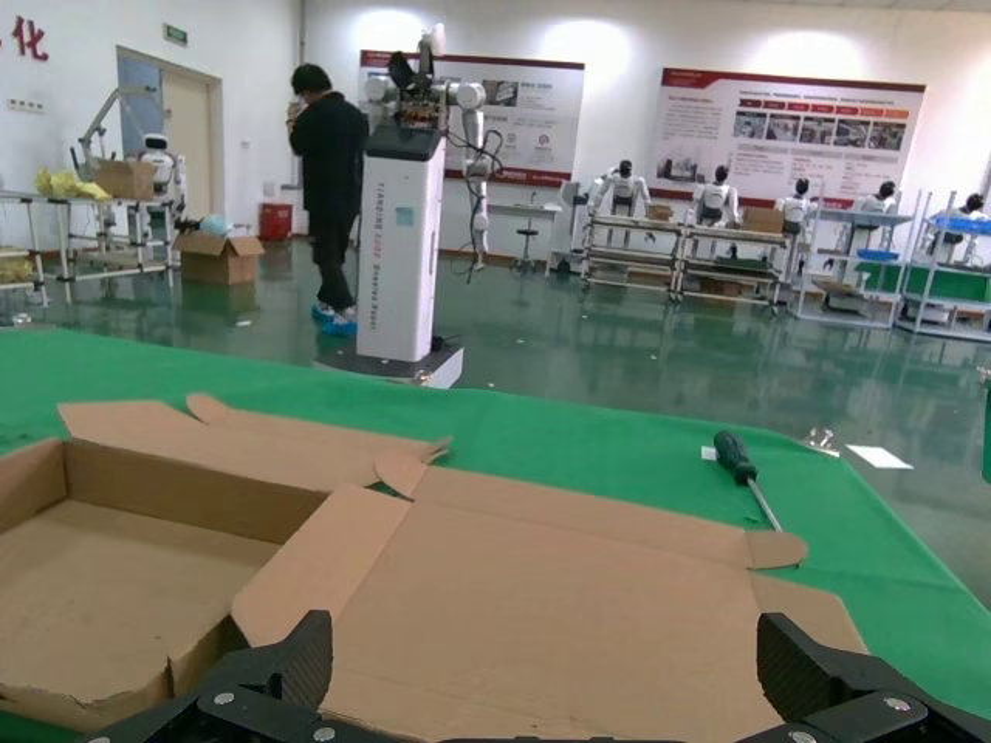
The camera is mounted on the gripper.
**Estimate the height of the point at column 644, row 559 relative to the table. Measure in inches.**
2.2 in

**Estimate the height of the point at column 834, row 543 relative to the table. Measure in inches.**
0.0 in

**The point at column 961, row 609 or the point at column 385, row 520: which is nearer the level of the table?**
the point at column 961, row 609

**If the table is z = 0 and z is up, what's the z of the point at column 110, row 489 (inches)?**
0.9 in

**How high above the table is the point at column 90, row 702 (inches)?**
2.2 in

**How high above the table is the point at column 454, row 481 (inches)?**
2.4 in

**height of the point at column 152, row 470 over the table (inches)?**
1.7 in

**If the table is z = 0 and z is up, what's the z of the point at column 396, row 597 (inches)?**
2.2 in

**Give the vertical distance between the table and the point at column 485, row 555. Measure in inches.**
2.2 in

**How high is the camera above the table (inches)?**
11.2 in

